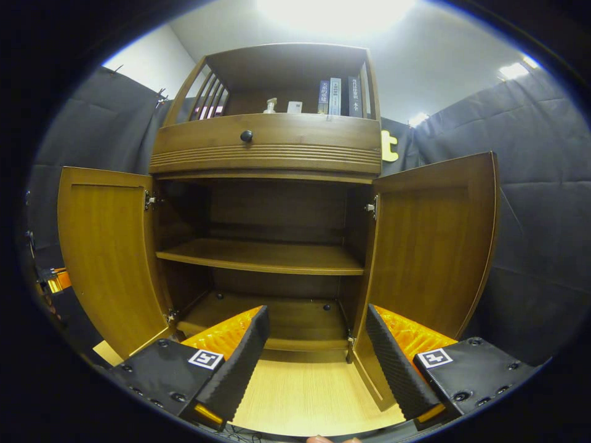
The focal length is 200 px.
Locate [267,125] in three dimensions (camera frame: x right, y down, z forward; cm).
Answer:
(-6.9, -24.8, 39.7)

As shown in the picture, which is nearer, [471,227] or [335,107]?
[471,227]

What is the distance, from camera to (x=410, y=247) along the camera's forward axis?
259mm

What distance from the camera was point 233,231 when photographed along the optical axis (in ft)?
2.585

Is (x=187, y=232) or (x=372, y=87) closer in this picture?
(x=372, y=87)

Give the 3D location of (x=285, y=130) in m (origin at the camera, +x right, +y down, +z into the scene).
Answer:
(-0.027, -0.229, 0.394)

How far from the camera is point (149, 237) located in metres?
0.438

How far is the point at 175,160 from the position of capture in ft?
1.362

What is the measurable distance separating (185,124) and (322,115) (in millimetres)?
363

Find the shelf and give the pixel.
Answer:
[267, 255]

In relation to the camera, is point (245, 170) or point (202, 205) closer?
point (245, 170)

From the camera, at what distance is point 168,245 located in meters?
0.518

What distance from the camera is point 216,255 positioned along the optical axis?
1.601 feet

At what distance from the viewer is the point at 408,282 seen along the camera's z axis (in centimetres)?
25.2

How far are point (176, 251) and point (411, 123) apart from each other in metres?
1.621

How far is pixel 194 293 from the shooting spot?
64.1cm

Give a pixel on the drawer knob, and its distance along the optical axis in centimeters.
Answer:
(246, 136), 38.7 centimeters

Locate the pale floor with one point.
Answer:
(304,394)

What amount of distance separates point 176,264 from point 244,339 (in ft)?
1.959

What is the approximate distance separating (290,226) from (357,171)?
0.452 meters
